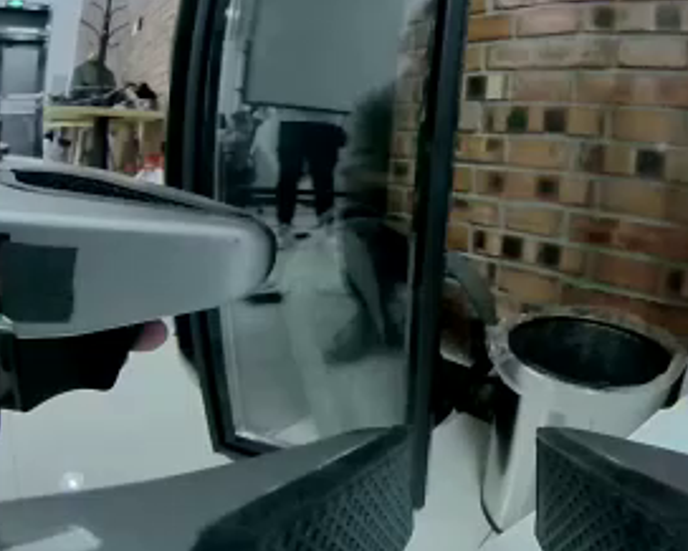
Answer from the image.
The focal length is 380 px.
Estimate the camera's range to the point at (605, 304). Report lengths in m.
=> 0.531
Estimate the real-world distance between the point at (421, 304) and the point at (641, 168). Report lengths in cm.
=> 40.6
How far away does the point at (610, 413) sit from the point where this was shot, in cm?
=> 34.5
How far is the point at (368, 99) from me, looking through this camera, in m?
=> 0.454
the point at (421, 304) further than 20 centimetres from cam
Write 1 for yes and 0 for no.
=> 1
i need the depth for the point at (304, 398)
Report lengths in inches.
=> 23.9
